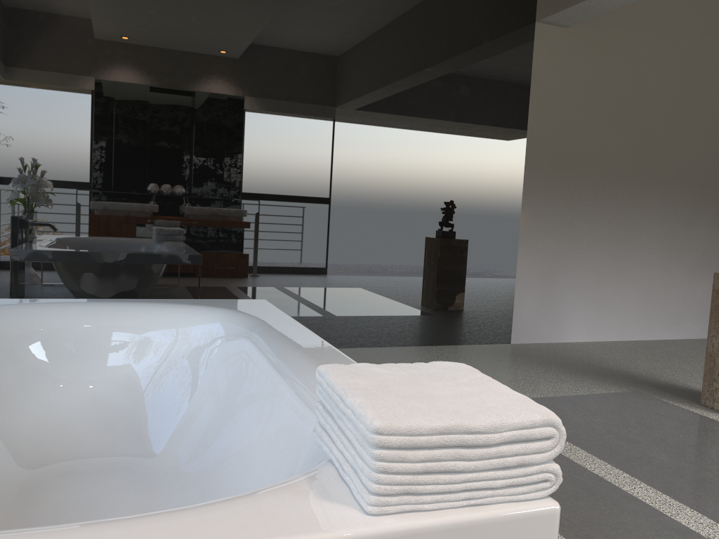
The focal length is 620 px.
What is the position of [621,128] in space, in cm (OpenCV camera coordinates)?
(200, -103, 476)

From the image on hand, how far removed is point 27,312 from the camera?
2.21 m

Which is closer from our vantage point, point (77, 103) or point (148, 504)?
point (148, 504)

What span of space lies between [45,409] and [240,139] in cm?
207

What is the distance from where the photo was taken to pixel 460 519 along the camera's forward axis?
0.83 meters

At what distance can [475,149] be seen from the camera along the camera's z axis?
14.2ft

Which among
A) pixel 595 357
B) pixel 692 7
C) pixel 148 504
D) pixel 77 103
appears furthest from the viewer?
pixel 692 7

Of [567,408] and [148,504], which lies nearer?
[148,504]

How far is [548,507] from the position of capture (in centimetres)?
88

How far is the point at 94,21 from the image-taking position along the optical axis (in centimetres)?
341

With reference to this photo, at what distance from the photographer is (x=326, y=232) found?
400cm

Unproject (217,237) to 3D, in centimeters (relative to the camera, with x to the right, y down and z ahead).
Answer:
(-86, -16, 376)

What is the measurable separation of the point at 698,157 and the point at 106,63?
4469 mm

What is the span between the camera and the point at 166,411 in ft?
7.29

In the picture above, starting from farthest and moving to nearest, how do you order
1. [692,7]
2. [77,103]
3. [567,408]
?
[692,7]
[77,103]
[567,408]

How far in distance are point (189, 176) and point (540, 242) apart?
2.54 m

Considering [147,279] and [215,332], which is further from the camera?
[147,279]

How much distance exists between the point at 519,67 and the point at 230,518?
13.7 ft

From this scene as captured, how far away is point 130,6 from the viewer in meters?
3.47

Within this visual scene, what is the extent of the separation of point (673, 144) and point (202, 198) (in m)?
3.70

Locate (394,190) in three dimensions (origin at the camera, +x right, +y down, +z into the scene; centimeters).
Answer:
(24, -48, 414)

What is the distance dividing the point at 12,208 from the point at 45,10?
1073 millimetres

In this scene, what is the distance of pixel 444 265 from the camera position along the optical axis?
4.33 metres
